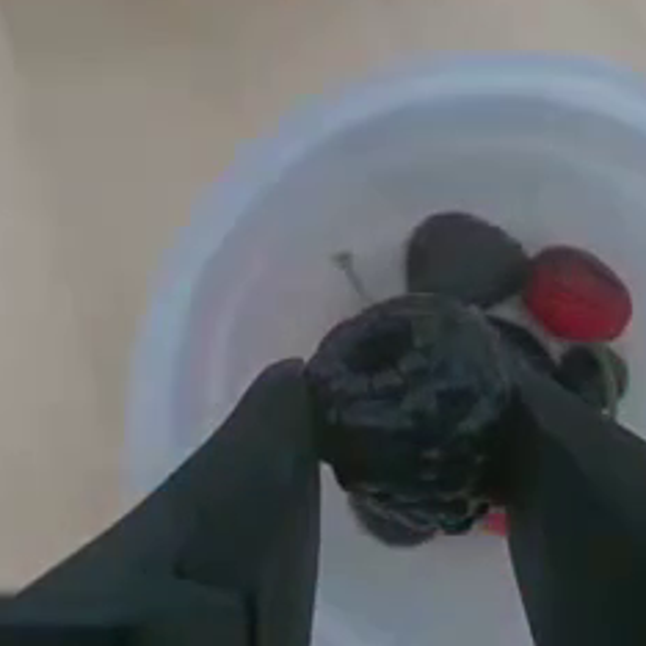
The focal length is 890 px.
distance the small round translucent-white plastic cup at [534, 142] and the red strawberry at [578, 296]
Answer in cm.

4.6

